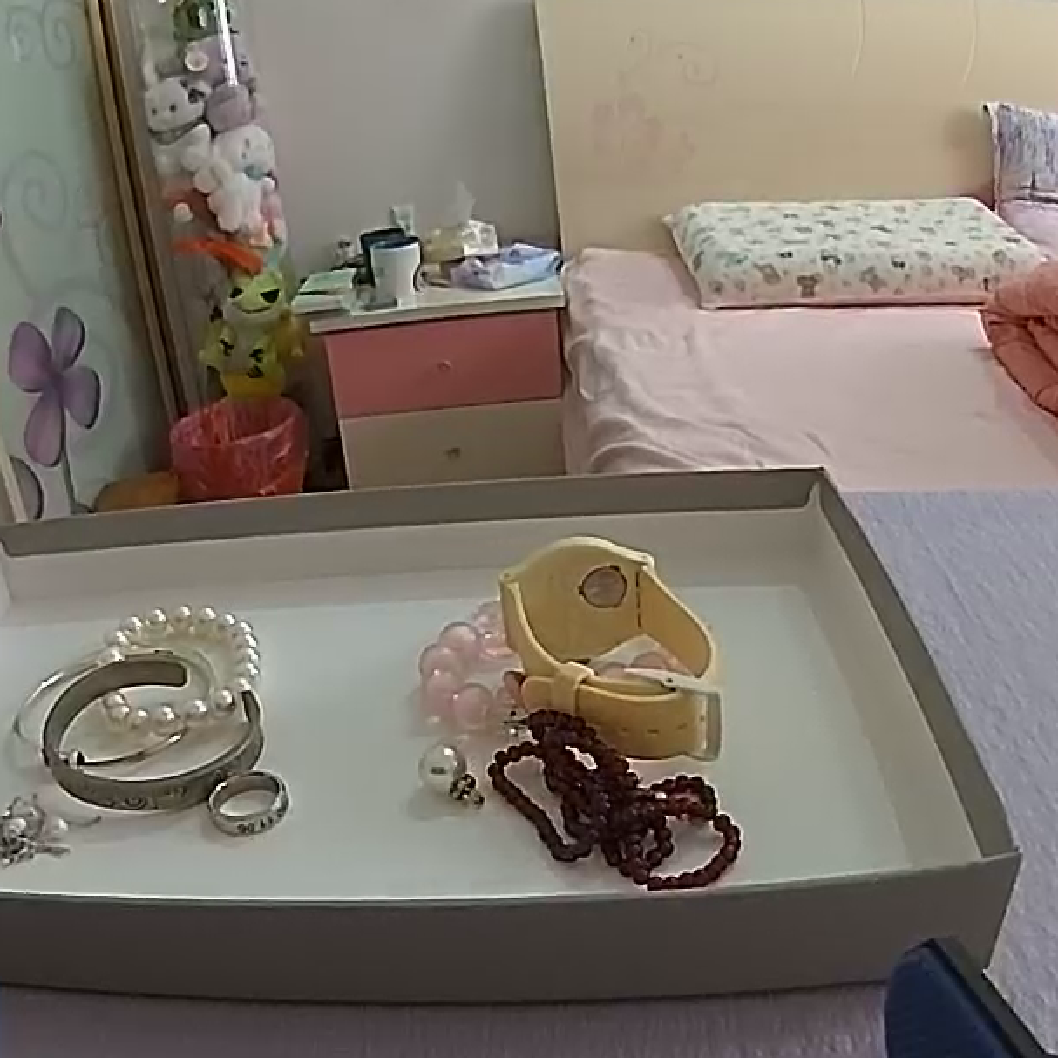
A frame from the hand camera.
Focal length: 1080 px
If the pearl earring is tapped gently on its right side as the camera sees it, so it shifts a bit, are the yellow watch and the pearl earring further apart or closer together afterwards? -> further apart
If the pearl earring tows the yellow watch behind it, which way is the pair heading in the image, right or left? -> left
